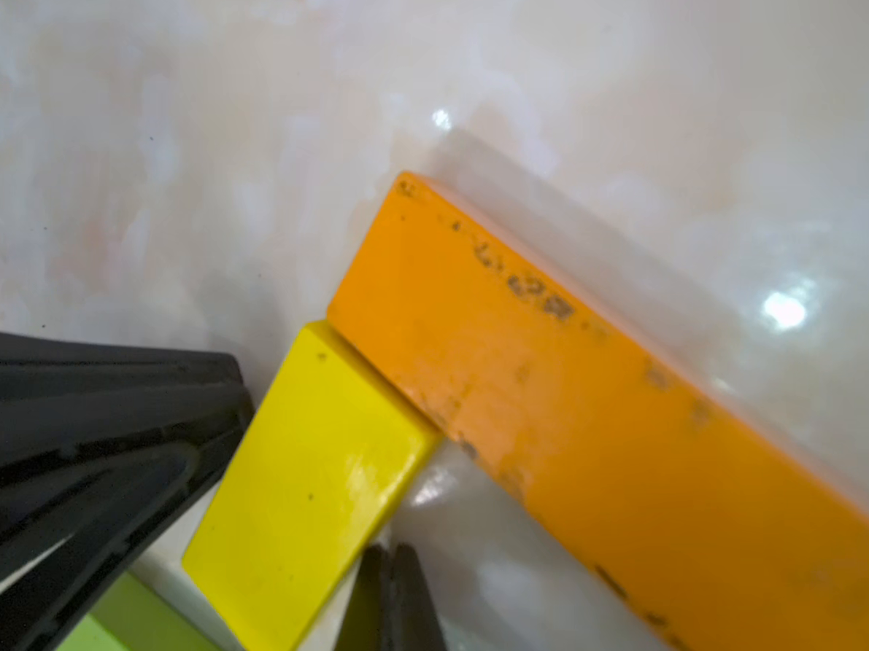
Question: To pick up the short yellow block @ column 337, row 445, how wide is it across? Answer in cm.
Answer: 2.9

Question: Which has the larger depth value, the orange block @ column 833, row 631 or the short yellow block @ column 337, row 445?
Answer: short yellow block

